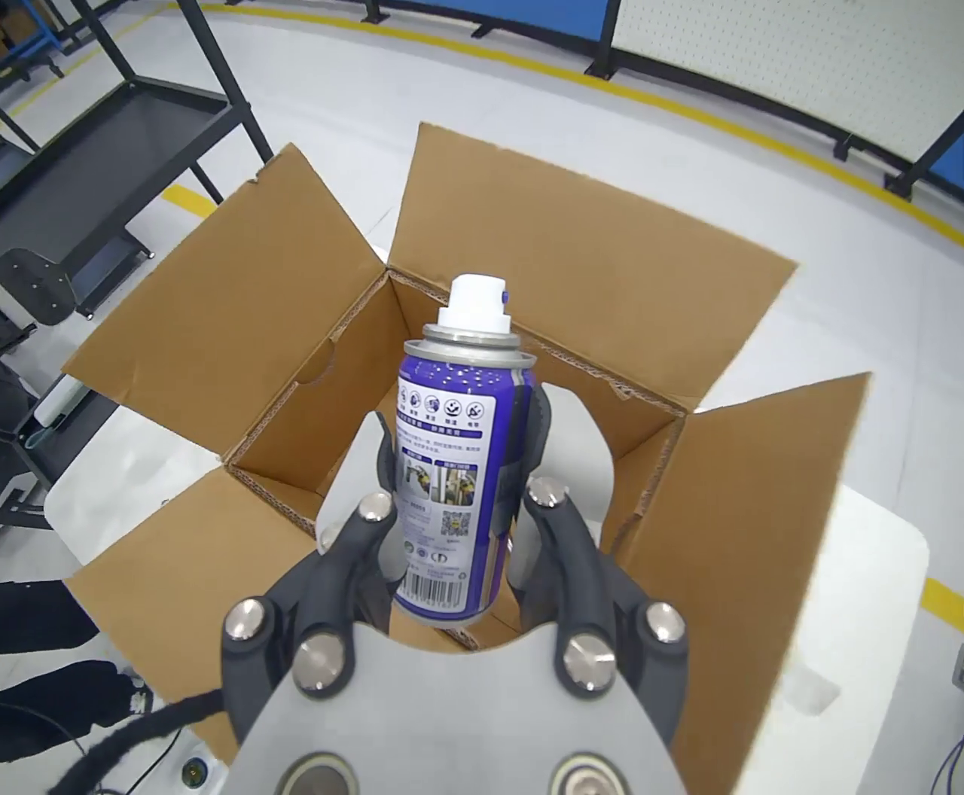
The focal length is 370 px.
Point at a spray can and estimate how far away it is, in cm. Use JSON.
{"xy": [459, 461], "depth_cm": 9.9}
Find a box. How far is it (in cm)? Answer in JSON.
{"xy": [571, 247], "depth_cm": 27.7}
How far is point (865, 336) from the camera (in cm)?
118.5
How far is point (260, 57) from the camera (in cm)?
192.5
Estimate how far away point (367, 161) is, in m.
1.555
